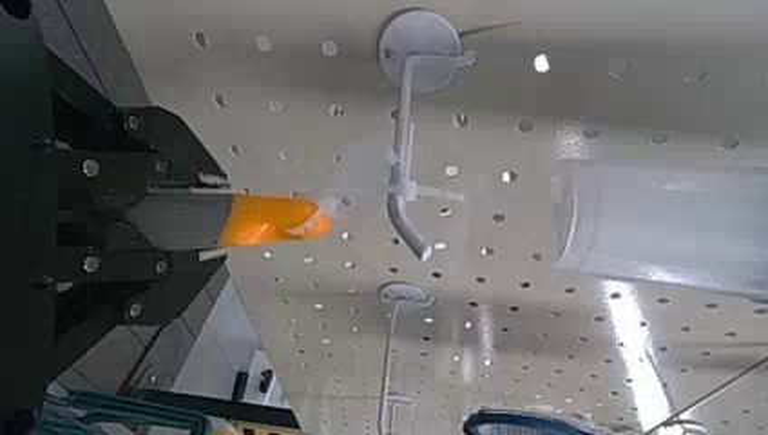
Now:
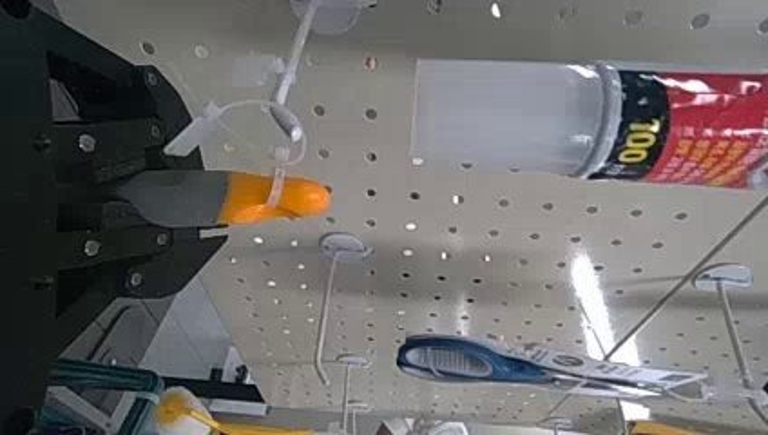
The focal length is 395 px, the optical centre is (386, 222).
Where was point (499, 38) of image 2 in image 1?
[610, 99]
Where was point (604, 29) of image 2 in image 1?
[740, 91]
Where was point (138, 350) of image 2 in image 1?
[175, 365]
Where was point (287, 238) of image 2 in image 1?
[344, 284]
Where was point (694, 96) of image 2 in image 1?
out of view
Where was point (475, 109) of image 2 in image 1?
[643, 228]
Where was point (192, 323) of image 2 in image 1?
[221, 327]
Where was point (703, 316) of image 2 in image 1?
out of view
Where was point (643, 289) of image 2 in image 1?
[735, 352]
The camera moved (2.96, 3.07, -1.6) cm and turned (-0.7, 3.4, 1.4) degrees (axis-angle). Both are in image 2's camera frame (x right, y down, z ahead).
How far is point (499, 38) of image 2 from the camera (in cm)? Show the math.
In image 1: (610, 99)
Lens distortion: small
With the camera's turn undone = (610, 99) rotated by (0.7, -3.4, -1.4) degrees = (578, 93)
Shift in x = 578 - 499 = 79 px
Pixels from centre = 578 - 386 = 192 px
Depth = (focal length * move right - pixels from centre * move ahead) / shift = (395 * 2.96 - 192 * (-1.6)) / 79 = (1169.2 - (-307.2)) / 79 = 1476.4 / 79 = 18.7 cm
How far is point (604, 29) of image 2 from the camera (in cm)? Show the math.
In image 1: (740, 91)
Lens distortion: small
With the camera's turn undone = (740, 91) rotated by (0.7, -3.4, -1.4) degrees = (698, 84)
Shift in x = 698 - 604 = 94 px
Pixels from centre = 698 - 386 = 312 px
Depth = (focal length * move right - pixels from centre * move ahead) / shift = (395 * 2.96 - 312 * (-1.6)) / 94 = (1169.2 - (-499.2)) / 94 = 1668.4 / 94 = 17.7 cm
